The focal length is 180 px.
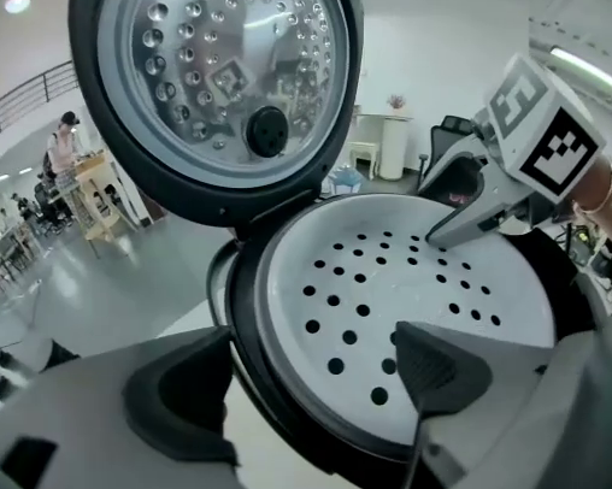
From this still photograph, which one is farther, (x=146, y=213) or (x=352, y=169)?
(x=146, y=213)

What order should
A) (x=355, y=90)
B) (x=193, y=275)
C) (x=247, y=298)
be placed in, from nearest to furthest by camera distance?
1. (x=247, y=298)
2. (x=355, y=90)
3. (x=193, y=275)

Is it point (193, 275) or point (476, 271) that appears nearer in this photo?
point (476, 271)

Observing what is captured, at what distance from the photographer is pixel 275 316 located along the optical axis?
0.330 feet

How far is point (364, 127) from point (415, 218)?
2.354 m

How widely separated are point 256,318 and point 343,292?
0.083 metres

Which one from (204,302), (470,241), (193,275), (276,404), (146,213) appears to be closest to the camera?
(276,404)

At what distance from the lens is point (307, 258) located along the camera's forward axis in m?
0.177

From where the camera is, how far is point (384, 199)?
0.683 ft

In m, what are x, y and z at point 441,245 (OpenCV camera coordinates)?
(0.150, 0.002, 0.173)

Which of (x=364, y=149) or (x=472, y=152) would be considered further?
(x=364, y=149)

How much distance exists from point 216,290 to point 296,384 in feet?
0.341

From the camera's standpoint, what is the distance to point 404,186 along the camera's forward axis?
6.198 feet

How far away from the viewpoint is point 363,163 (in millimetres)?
2262

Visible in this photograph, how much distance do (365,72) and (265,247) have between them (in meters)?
2.753

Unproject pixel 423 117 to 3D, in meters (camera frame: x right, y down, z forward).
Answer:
(1.358, -1.480, 1.609)

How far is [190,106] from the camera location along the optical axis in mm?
90

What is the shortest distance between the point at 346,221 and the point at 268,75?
0.164 meters

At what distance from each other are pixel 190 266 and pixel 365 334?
131.6 centimetres

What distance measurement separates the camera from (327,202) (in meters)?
0.198

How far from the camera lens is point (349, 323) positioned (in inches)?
5.40

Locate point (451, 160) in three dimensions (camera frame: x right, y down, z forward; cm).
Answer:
(17.4, -10.0, 17.0)

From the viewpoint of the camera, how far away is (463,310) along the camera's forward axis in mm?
112
